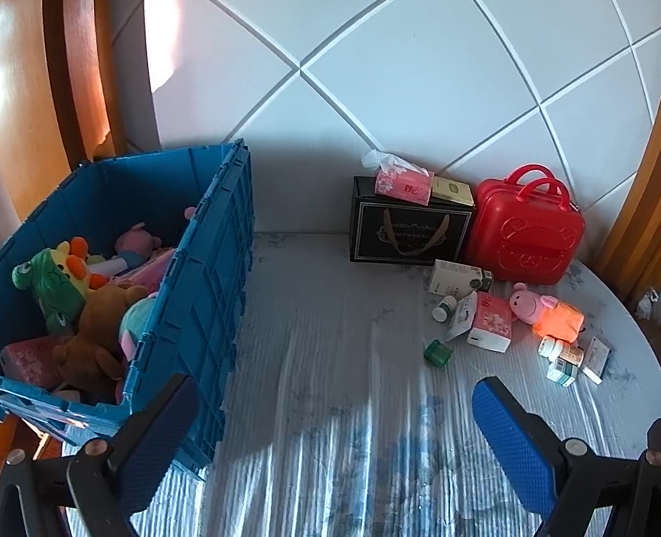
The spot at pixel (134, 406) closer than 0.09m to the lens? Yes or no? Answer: no
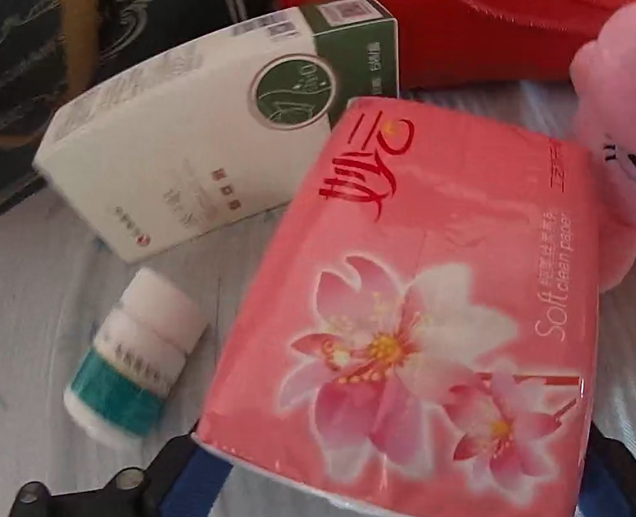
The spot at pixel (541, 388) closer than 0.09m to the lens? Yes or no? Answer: yes
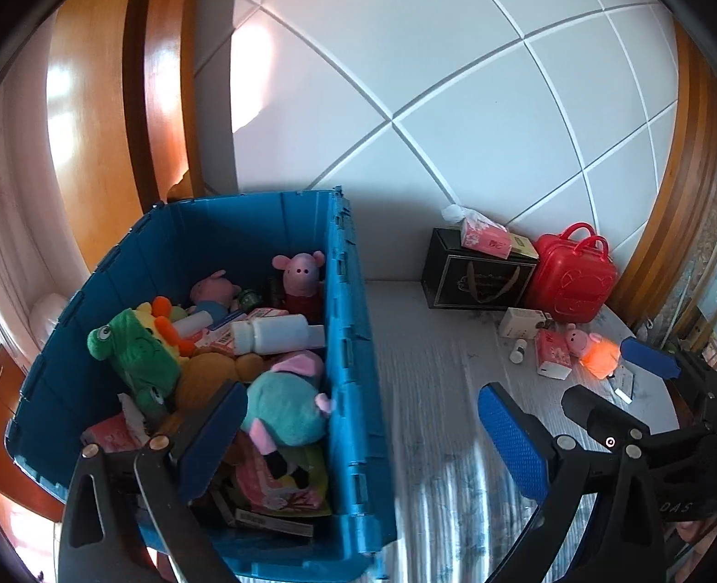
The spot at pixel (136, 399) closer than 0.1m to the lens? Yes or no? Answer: no
